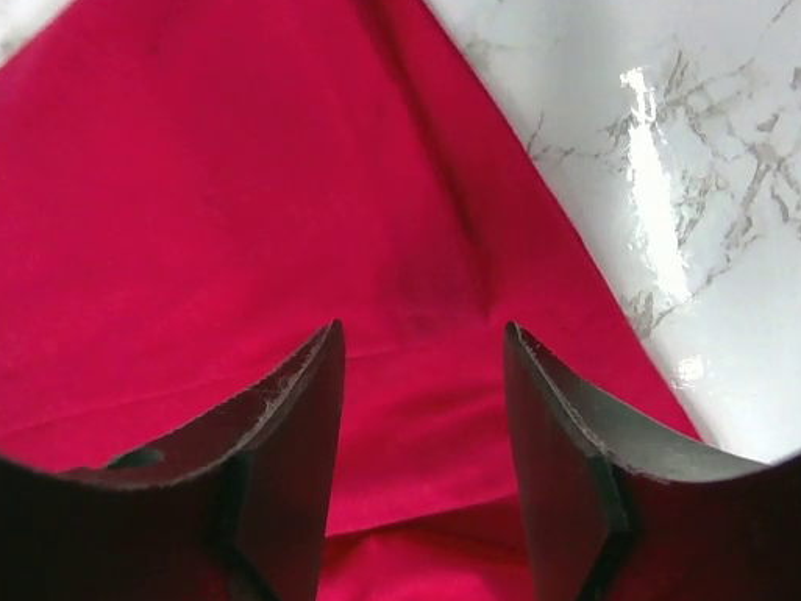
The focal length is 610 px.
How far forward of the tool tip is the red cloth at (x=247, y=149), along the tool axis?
54 mm
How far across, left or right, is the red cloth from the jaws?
left: 49 mm
